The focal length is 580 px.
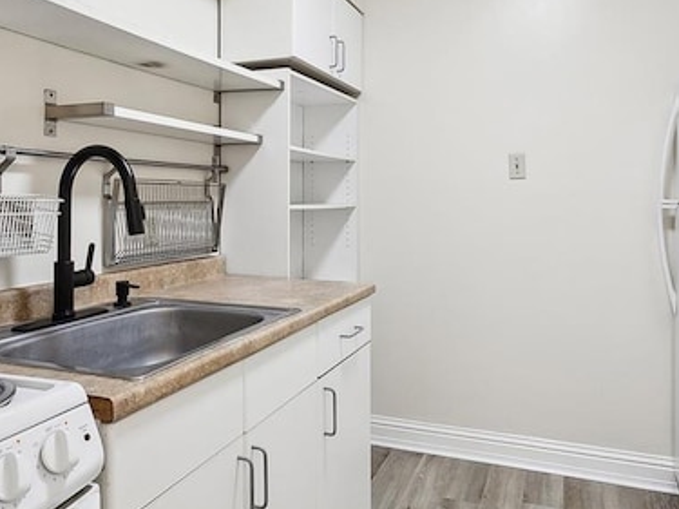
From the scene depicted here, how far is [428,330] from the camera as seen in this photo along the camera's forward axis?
279cm

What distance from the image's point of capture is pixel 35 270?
1.51 m

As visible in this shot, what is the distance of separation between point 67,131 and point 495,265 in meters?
1.83

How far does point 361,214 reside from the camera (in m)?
2.86

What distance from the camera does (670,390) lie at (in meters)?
2.40

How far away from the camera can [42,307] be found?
4.97ft

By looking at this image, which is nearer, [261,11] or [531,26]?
[261,11]

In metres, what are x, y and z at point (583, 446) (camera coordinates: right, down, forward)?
(1.05, 0.82, 2.55)

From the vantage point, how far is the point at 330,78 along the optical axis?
2448 mm

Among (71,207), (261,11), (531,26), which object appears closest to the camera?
(71,207)

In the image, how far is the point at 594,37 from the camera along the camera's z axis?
238cm

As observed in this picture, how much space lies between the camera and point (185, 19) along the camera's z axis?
201cm

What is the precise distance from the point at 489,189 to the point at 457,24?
2.56 feet

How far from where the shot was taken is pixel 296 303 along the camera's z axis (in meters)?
1.65

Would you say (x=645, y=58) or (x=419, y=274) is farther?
(x=419, y=274)

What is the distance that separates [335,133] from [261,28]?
0.76m

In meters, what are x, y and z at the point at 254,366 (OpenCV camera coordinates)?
(-0.18, 0.24, 1.29)

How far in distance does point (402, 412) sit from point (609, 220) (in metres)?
1.30

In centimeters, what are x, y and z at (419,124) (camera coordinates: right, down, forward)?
(38, -62, 271)

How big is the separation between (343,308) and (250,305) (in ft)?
0.96

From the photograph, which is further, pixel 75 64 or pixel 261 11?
pixel 261 11

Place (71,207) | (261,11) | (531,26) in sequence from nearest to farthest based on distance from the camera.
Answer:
(71,207) → (261,11) → (531,26)

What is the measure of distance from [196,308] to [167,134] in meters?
0.64
